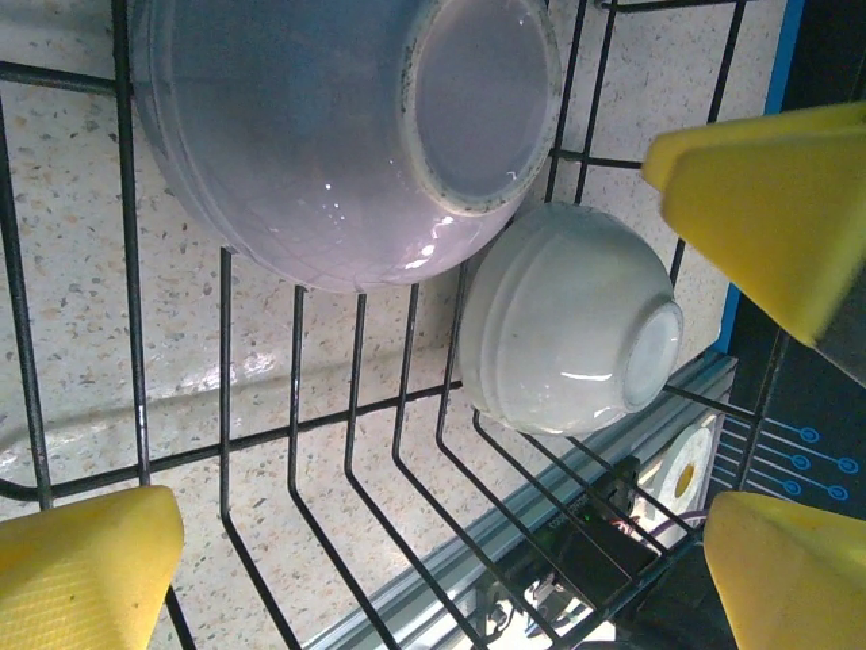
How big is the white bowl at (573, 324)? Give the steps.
Actual span ≈ 10.1 cm
Edges: (537, 433), (609, 216)
Span in the image = sqrt((609 - 537)^2 + (433 - 216)^2) = 229 px
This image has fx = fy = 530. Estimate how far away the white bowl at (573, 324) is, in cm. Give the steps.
Distance = focal length * actual span / span in the image = 530 * 10.1 / 229 = 23.4 cm
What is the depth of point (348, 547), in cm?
26.5
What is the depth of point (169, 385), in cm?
18.1
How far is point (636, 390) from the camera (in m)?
0.226
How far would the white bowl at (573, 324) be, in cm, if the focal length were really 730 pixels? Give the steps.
Distance = focal length * actual span / span in the image = 730 * 10.1 / 229 = 32.2 cm
